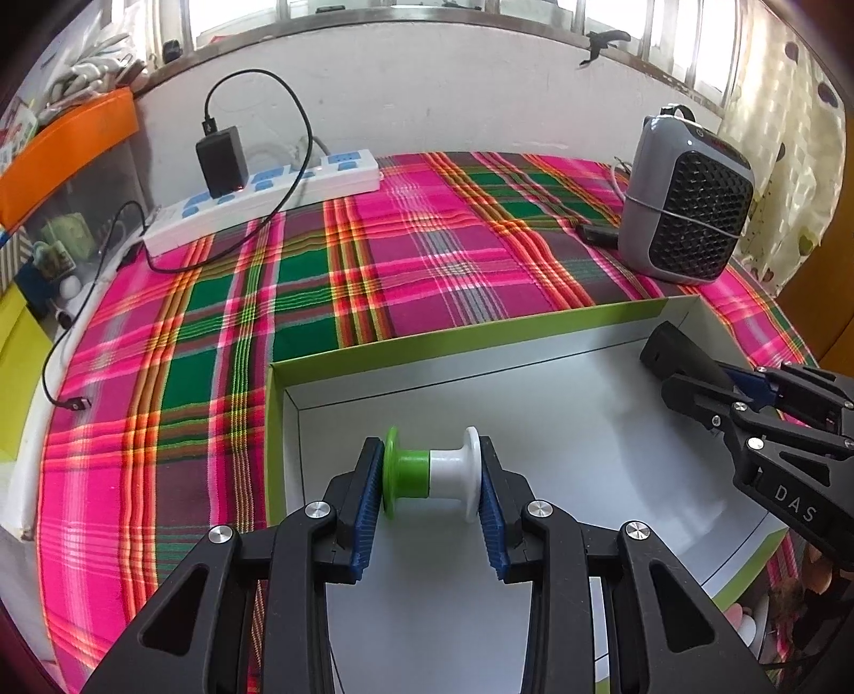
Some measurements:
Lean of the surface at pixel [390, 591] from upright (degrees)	89
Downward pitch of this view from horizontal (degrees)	50
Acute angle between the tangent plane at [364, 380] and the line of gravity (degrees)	3
